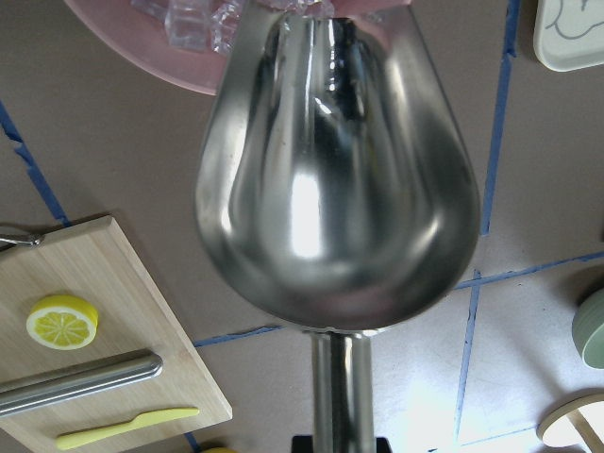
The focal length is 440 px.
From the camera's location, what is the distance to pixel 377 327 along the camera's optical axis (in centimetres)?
11.4

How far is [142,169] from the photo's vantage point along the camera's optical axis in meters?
0.36

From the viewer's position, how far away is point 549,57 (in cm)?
35.8

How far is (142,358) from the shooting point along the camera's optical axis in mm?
460

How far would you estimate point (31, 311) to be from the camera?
1.290 ft

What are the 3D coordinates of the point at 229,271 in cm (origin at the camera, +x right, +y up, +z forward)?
(-2.0, -1.3, 11.9)

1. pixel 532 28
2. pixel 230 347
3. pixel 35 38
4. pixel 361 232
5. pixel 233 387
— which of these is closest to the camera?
pixel 361 232

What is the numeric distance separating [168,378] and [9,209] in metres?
0.25

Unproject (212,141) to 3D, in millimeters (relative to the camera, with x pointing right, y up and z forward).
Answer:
(-26, 24, 125)

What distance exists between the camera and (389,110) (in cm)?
11.4

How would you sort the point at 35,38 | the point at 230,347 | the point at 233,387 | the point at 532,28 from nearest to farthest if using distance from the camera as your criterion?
1. the point at 35,38
2. the point at 532,28
3. the point at 230,347
4. the point at 233,387

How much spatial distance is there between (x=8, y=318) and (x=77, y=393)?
0.11 metres

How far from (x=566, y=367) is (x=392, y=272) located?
700 millimetres

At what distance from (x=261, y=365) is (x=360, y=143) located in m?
0.47

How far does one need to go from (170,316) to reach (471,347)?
39.8cm

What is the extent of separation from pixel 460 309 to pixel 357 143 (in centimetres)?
48.1

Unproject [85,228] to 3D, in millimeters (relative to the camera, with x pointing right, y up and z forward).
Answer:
(-187, -3, 375)

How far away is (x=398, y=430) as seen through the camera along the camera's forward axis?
69.0 cm

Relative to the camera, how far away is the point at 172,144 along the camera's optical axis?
1.169ft

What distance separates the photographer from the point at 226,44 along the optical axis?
26.7cm

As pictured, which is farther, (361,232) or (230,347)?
(230,347)

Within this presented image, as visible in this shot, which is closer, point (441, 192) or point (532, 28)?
point (441, 192)
